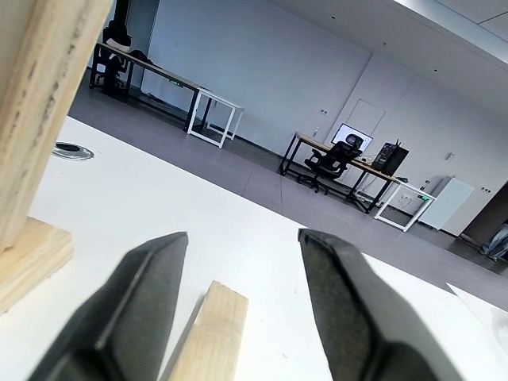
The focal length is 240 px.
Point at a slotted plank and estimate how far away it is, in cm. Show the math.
Location: (209, 356)
Edge pixels: (191, 330), (238, 350)
Apparent span = √((238 - 191)² + (350 - 330)²) = 51 px
Actual span ≈ 3.2 cm
Distance from the camera = focal length · actual span / apparent span = 240 · 3.2 / 51 = 15.1 cm
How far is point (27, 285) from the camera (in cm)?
14.6
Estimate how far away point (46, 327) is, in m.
0.137
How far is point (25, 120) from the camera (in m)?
0.108
